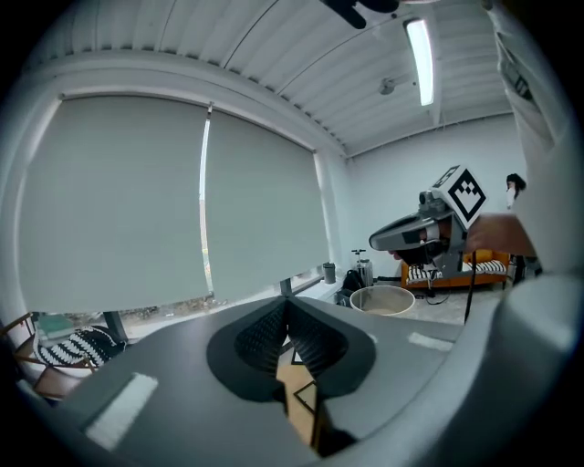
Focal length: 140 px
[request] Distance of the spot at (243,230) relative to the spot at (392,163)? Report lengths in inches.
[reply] 117.2 inches or so.
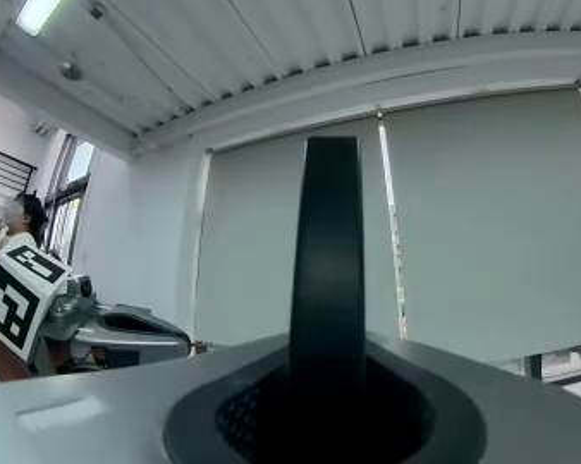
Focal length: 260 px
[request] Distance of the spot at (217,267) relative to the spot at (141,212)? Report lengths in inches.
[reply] 44.7 inches or so.
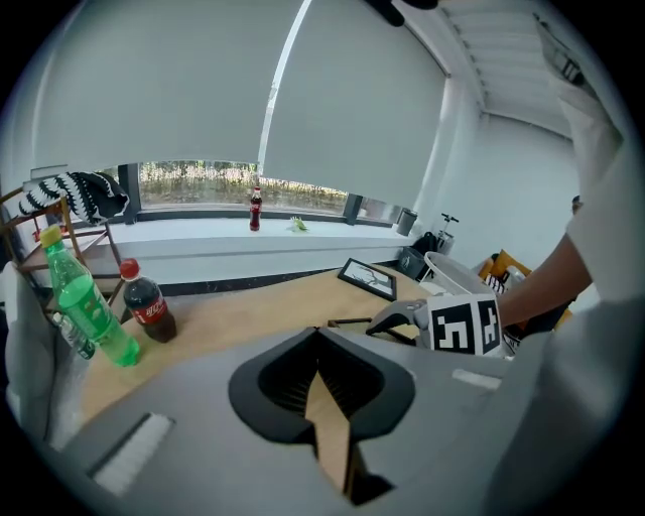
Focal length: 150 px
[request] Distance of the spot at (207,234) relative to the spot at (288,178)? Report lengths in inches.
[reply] 22.6 inches or so.
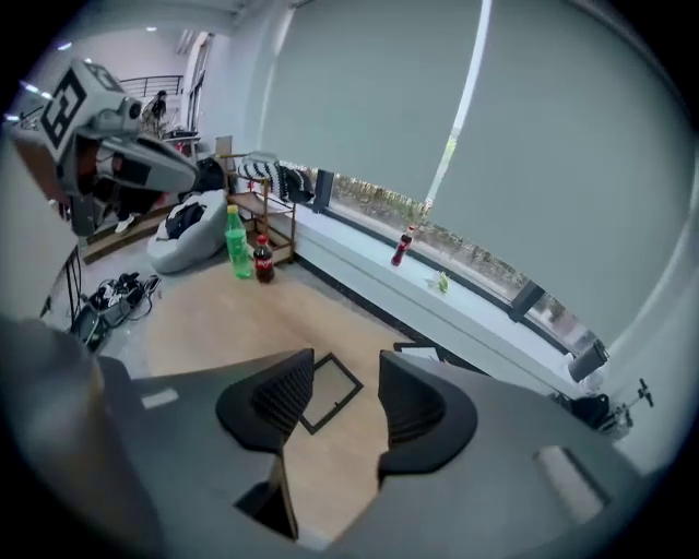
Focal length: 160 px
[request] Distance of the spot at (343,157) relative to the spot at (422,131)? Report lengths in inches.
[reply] 20.8 inches or so.
